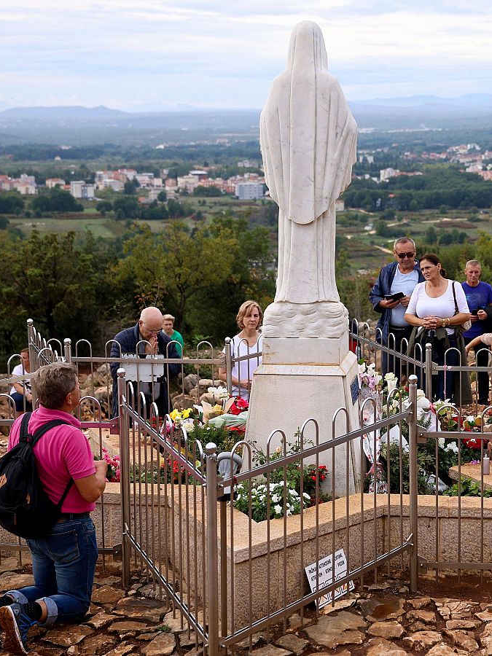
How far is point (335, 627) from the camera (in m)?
4.719
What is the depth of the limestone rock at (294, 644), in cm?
458.6
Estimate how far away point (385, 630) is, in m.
4.691
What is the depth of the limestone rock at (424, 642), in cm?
453.9
